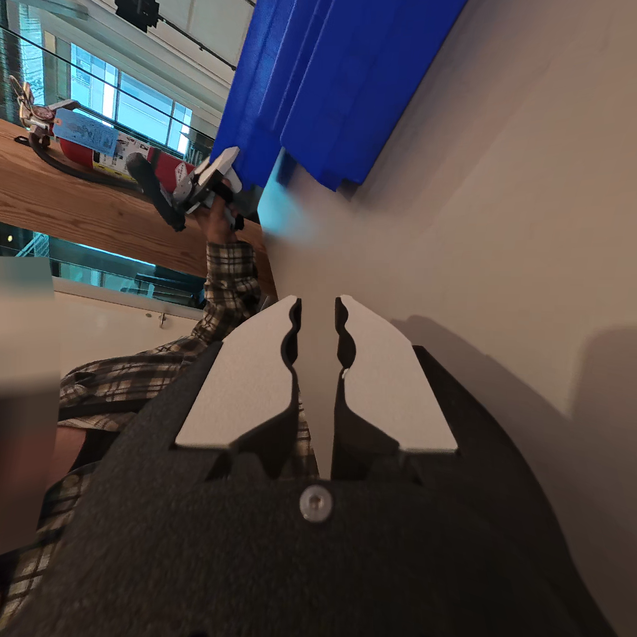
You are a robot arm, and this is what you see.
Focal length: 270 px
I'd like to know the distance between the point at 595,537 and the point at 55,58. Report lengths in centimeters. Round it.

I'd say 500 cm.

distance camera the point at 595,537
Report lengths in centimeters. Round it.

That's 10 cm.

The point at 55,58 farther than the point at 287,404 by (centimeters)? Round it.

Looks like 283 cm.

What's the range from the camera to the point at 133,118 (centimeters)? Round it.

I'd estimate 386 cm.

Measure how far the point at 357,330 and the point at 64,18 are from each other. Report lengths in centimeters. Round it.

I get 528 cm.

